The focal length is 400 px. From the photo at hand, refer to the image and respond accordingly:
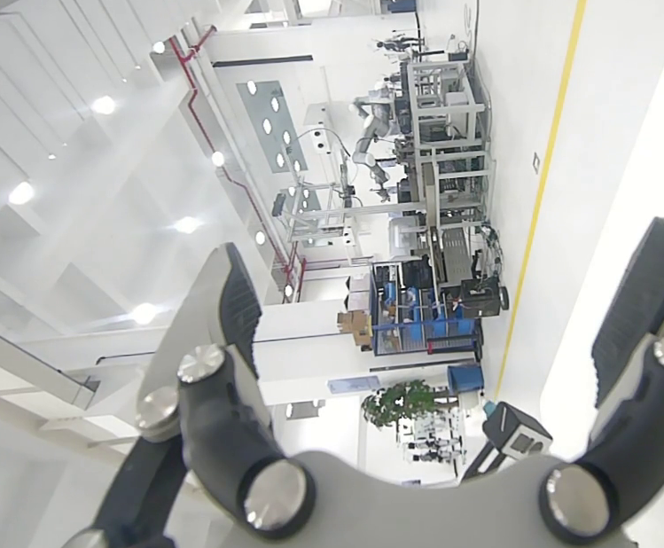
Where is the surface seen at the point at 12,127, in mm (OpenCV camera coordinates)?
(-2030, -1015, 3097)

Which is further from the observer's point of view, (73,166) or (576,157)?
(73,166)

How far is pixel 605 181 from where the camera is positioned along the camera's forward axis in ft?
5.24

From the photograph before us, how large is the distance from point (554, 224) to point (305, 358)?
473.3cm

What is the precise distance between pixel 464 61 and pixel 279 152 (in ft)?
13.28

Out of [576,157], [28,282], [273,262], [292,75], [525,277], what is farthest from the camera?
[273,262]

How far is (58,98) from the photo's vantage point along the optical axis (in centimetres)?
337.8

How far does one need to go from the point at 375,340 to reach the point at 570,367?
5.64m

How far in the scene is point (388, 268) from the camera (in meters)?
6.08

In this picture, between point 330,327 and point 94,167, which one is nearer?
point 94,167

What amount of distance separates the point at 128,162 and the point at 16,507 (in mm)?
3053

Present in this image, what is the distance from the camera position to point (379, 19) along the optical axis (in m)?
6.03

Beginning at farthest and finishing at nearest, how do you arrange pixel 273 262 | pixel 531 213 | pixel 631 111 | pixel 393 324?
1. pixel 273 262
2. pixel 393 324
3. pixel 531 213
4. pixel 631 111

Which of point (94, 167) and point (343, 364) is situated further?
point (343, 364)

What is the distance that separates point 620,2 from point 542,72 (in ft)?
3.13

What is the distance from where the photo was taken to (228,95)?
6.87 meters

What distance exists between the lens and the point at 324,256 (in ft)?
24.77

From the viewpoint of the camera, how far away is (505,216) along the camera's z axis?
3563mm

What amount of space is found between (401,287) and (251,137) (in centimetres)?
387.7

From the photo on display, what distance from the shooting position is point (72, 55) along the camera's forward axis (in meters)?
3.43

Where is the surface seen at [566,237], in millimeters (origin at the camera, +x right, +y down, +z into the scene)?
(1429, -215, 2149)

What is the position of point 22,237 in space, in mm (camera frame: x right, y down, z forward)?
(-2415, -366, 3939)

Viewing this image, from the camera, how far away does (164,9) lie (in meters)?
4.27
